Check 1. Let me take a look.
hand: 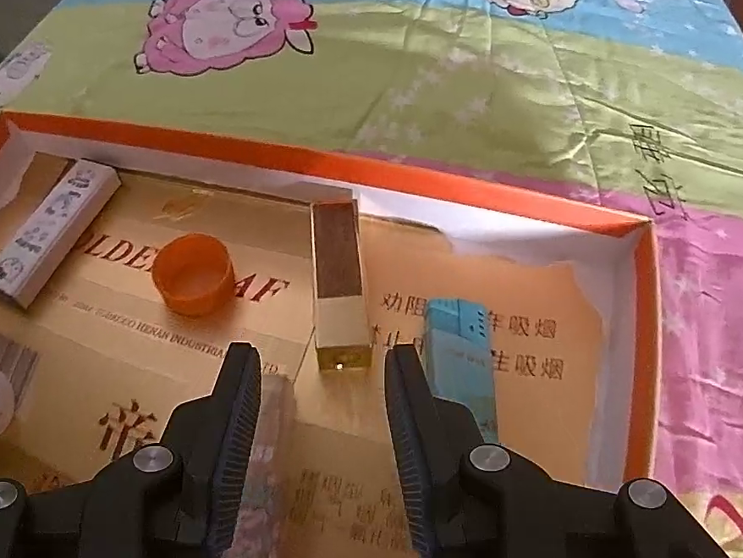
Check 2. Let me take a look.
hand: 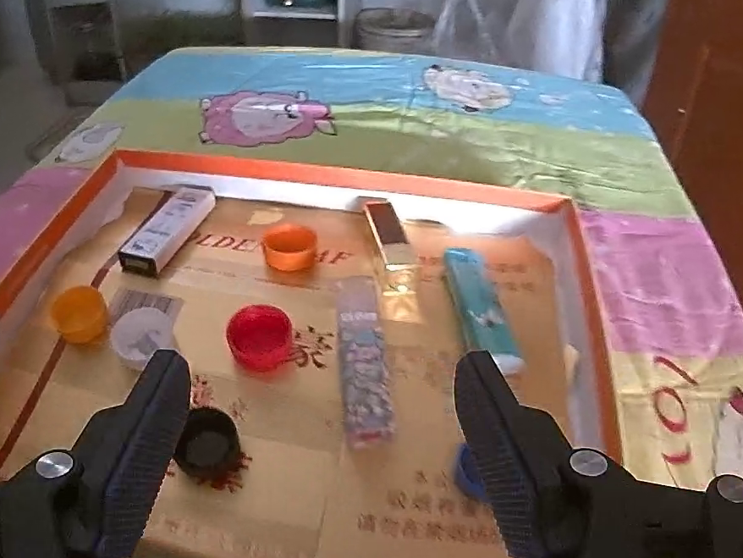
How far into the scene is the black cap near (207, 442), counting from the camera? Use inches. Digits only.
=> 7.7
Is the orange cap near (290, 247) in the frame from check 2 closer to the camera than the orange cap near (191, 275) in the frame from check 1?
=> Nope.
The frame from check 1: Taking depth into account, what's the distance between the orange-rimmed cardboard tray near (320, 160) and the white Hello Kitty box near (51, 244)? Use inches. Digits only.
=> 4.6
